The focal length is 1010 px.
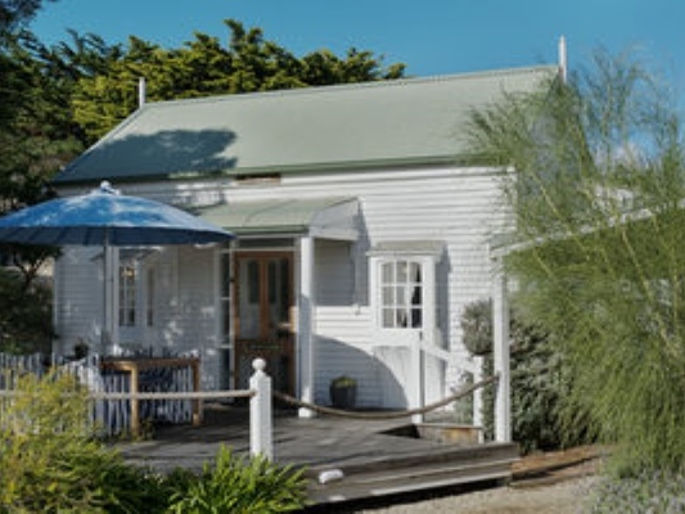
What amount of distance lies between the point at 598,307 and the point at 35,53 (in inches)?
1080

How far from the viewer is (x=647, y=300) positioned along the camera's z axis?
6.89 metres

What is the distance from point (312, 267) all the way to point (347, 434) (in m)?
2.74

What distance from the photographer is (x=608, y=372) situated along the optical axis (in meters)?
6.93

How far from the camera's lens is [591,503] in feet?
24.6

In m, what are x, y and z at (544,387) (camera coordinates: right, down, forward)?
(2.33, 1.50, 11.64)

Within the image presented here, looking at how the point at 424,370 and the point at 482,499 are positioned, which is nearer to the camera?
the point at 482,499

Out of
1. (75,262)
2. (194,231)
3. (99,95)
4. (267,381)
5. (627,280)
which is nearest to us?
(627,280)

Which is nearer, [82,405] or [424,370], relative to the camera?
[82,405]

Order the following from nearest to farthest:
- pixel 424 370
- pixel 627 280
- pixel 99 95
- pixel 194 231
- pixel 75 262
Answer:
pixel 627 280 < pixel 194 231 < pixel 424 370 < pixel 75 262 < pixel 99 95

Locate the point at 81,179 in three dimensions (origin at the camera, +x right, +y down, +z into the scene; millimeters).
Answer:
(-4037, -1203, 15776)

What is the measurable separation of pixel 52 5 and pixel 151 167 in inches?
109

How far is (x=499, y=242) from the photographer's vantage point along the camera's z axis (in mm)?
8186

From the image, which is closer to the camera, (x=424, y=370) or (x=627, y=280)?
(x=627, y=280)

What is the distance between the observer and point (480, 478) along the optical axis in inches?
395

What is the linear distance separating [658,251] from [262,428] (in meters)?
3.50

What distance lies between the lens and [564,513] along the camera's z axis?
336 inches

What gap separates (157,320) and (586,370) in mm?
9391

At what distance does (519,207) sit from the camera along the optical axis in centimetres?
772

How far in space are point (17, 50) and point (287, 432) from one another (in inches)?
876

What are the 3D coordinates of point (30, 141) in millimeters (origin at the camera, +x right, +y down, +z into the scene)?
(-6892, -2539, 22524)

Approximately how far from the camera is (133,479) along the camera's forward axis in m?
7.88

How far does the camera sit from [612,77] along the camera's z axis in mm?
7619
